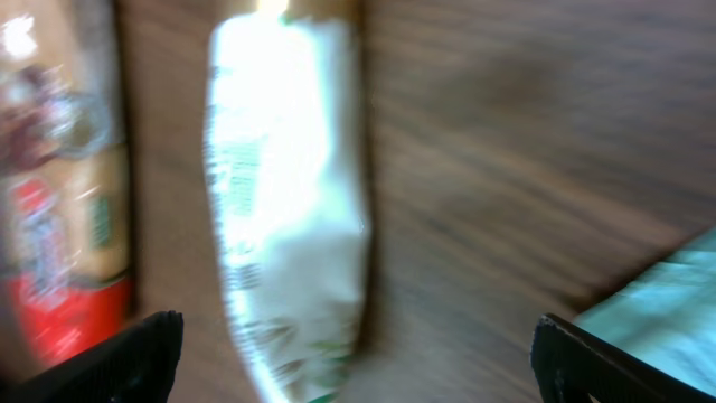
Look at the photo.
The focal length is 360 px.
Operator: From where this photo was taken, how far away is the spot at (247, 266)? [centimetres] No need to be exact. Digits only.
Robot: 14
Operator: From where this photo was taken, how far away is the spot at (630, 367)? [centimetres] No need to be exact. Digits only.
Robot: 6
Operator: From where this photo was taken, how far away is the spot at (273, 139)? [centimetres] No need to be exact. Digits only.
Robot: 14
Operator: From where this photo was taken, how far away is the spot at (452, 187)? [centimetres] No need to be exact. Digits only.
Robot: 15
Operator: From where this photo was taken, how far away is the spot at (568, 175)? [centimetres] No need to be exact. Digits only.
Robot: 13
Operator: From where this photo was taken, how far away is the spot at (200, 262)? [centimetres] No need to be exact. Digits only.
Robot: 22
